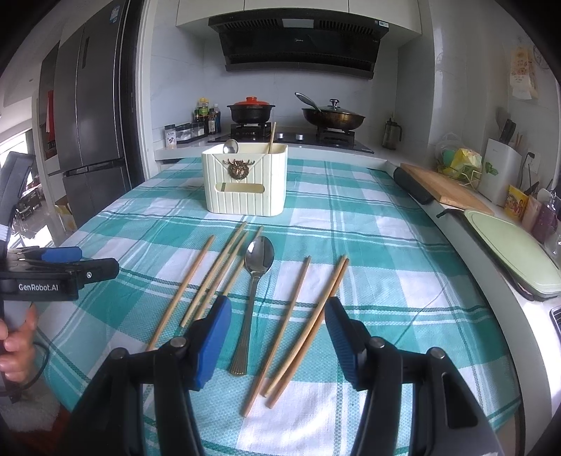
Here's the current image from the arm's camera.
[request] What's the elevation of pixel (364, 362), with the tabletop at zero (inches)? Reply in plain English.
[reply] Relative to the tabletop, the height of pixel (364, 362) is 4.9 inches.
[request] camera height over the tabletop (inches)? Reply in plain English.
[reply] The camera is 8.0 inches above the tabletop.
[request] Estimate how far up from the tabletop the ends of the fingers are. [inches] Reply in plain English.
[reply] The fingertips are 3.9 inches off the tabletop.
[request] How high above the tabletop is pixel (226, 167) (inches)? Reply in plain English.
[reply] Relative to the tabletop, the height of pixel (226, 167) is 3.8 inches.
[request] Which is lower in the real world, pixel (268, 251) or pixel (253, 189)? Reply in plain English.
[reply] Of pixel (268, 251) and pixel (253, 189), pixel (268, 251) is lower.
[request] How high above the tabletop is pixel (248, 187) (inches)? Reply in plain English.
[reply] Measured up from the tabletop, pixel (248, 187) is at 2.3 inches.
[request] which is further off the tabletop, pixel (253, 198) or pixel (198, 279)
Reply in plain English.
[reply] The one that's higher is pixel (253, 198).
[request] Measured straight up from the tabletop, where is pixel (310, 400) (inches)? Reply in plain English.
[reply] Pixel (310, 400) is 0.0 inches above the tabletop.
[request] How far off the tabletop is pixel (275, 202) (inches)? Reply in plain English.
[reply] Relative to the tabletop, the height of pixel (275, 202) is 1.1 inches.
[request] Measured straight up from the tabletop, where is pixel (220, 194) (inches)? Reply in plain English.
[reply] Pixel (220, 194) is 1.7 inches above the tabletop.
